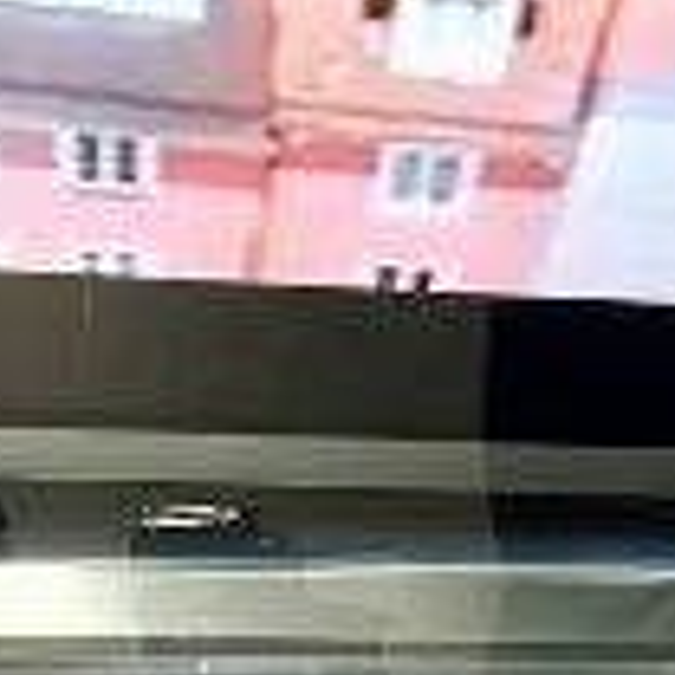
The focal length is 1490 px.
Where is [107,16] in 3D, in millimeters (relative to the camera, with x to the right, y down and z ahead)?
(-32, -44, 218)

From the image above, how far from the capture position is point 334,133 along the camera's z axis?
9.38 inches

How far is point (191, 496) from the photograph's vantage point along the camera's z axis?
15.33 inches

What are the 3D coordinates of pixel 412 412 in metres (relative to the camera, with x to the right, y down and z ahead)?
(0.020, 0.020, 0.397)

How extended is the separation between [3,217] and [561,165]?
0.092 m

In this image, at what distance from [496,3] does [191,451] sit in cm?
19.6

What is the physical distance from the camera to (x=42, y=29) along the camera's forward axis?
222mm

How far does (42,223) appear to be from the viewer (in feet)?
0.833

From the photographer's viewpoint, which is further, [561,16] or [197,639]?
[197,639]

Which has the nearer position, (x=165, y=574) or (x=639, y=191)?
(x=639, y=191)

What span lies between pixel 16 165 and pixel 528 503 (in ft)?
0.642

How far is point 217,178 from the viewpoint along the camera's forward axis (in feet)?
0.798

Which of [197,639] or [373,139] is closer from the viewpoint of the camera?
[373,139]

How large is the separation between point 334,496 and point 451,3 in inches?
7.68

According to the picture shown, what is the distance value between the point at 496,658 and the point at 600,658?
0.093 feet

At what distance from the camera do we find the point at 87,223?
25.2 cm

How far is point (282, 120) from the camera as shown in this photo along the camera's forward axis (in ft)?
0.770

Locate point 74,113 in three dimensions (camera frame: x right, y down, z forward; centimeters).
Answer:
(-4.0, -3.3, 23.3)

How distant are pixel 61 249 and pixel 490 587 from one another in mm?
177

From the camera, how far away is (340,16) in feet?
0.722

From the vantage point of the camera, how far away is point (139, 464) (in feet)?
1.272
